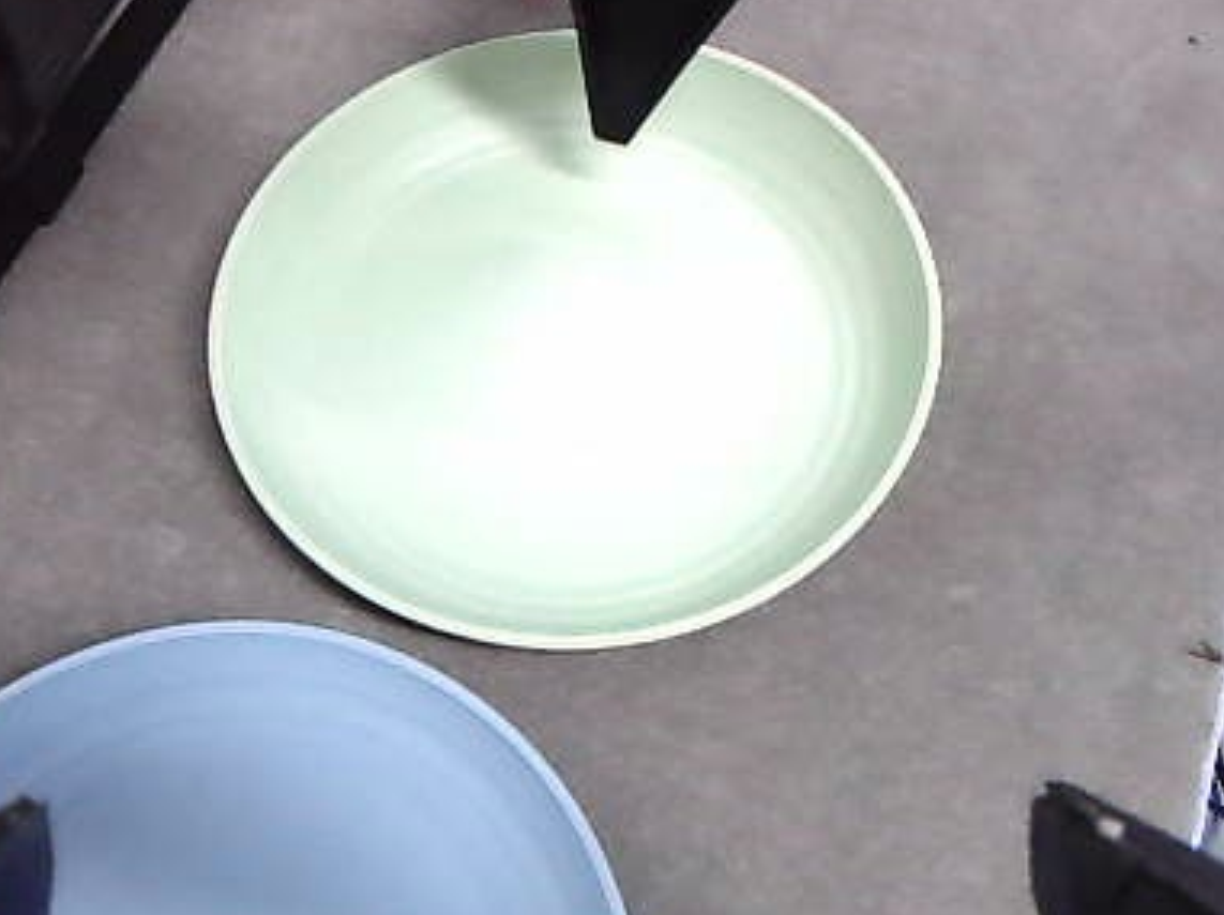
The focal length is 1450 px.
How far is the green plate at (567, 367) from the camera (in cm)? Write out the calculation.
Real size ≈ 20.2 cm
Edge pixels: (212, 292), (934, 395)
Size in pixels = √((934 − 212)² + (395 − 292)²) = 729 px
Distance from the camera = focal length × real size ÷ size in pixels = 1450 × 20.2 ÷ 729 = 40.2 cm
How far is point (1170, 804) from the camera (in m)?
0.355
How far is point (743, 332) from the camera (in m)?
0.420
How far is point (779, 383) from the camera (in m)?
0.412
